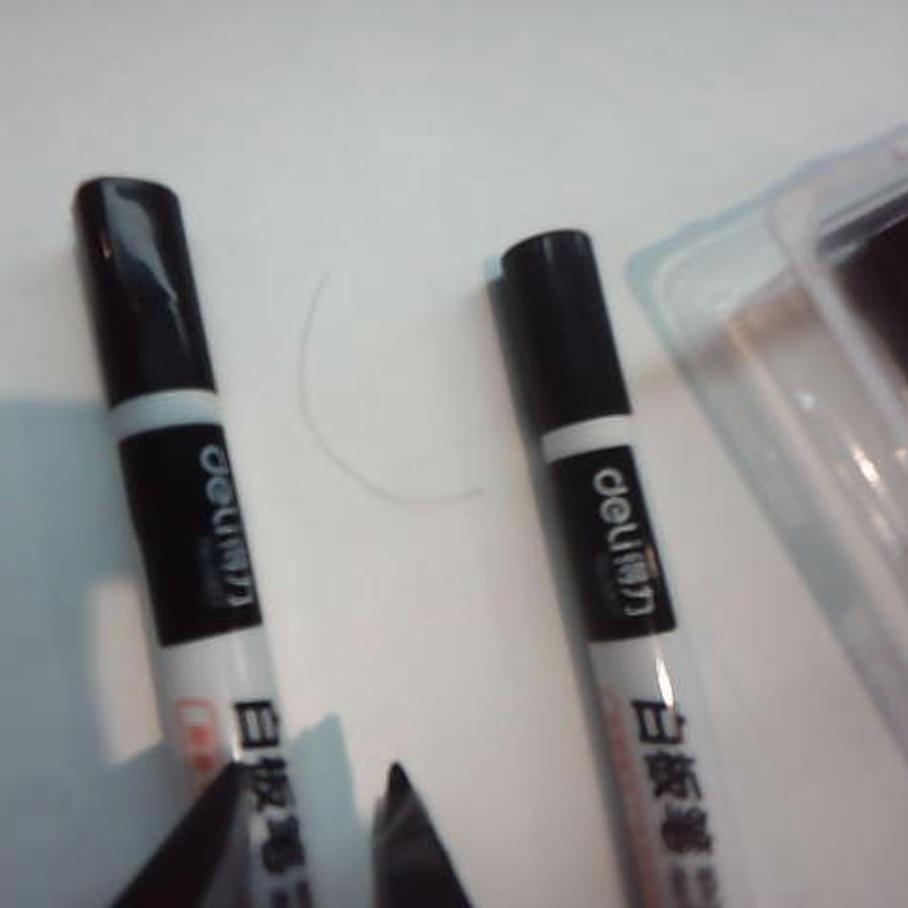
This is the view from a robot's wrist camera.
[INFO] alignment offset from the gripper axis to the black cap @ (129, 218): 2.7 cm left, 5.1 cm up
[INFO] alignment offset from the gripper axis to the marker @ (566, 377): 3.5 cm right, 2.6 cm up
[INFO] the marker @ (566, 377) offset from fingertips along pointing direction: 5.6 cm
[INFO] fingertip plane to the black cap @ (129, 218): 5.2 cm
